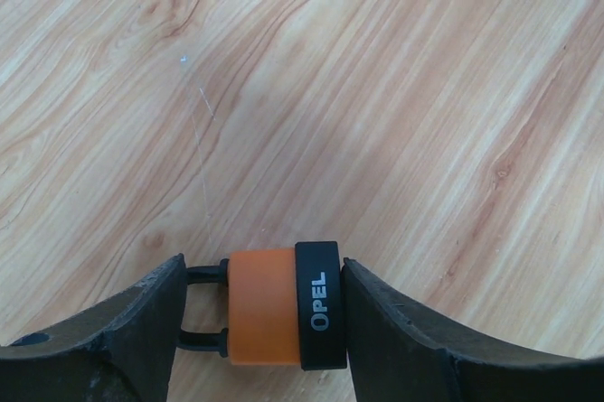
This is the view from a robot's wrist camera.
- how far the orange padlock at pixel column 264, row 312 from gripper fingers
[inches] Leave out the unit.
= 0.7
